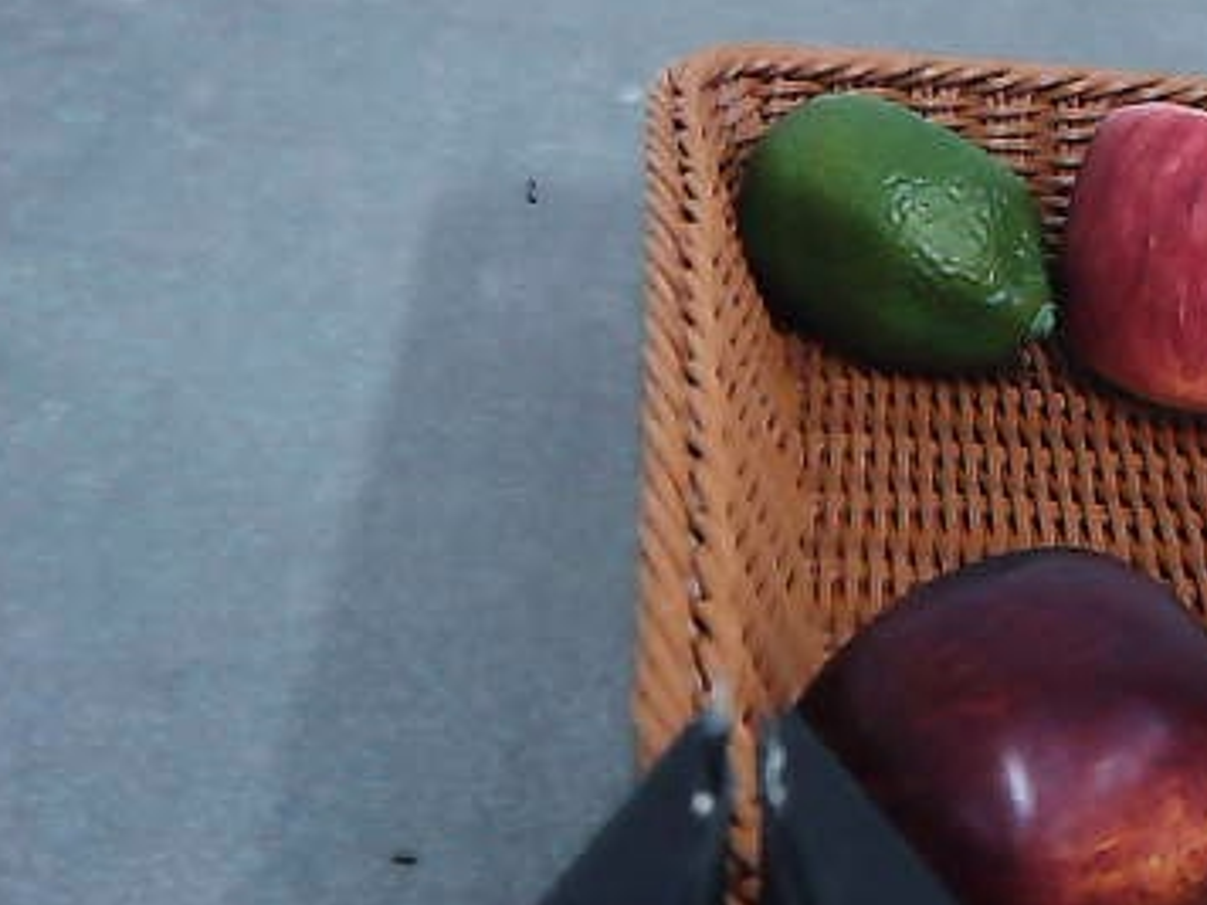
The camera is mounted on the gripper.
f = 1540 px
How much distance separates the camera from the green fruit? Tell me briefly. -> 13.8 inches, roughly.
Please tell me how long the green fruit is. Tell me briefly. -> About 3.2 inches.
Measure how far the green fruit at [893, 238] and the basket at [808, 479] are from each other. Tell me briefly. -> Roughly 2.3 inches.
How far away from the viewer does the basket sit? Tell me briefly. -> 13.2 inches, roughly.
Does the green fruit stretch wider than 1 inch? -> yes
